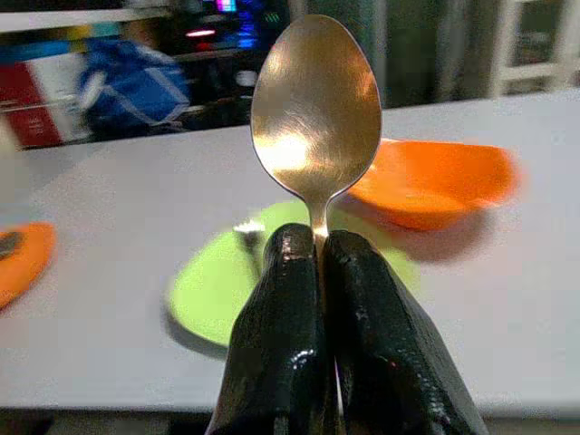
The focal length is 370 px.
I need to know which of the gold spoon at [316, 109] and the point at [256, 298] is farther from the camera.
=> The gold spoon at [316, 109]
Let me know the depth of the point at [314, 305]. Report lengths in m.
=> 0.064 meters
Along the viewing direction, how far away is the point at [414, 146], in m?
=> 0.465 meters
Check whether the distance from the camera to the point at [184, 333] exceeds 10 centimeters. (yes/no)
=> Yes
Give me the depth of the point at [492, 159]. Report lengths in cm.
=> 39.7 centimeters
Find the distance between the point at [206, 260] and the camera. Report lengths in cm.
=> 37.5 centimeters
